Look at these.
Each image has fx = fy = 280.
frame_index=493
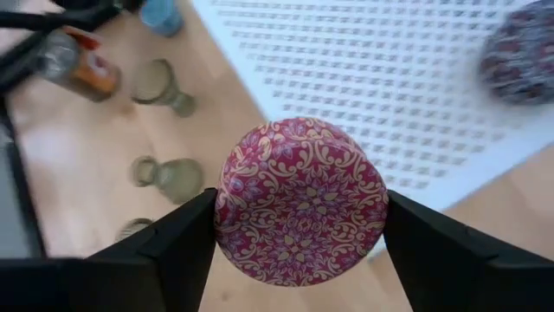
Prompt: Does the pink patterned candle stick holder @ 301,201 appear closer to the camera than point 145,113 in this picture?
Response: Yes

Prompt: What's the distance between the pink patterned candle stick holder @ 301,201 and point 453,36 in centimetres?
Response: 22.1 cm

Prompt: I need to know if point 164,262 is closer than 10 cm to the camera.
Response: Yes

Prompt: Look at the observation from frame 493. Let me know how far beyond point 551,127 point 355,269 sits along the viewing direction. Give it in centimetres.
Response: 15.0 cm

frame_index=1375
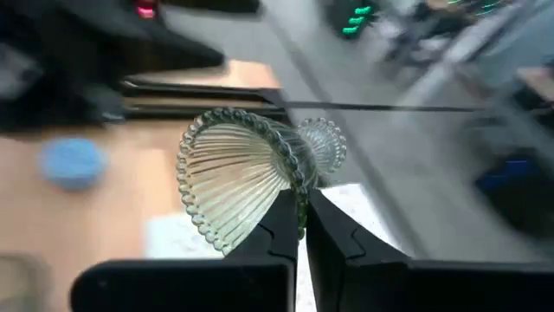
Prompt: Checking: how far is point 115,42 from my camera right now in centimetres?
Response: 13.9 cm

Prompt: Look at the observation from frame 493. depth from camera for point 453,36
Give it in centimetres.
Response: 22.4 cm

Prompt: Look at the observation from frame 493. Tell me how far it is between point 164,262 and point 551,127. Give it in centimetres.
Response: 25.4 cm

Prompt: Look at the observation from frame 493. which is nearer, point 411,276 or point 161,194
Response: Point 411,276

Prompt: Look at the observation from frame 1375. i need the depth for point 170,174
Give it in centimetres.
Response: 41.5 cm

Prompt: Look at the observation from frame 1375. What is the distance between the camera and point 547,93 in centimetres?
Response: 236.0 cm

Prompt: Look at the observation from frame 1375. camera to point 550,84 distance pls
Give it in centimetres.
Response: 240.6 cm

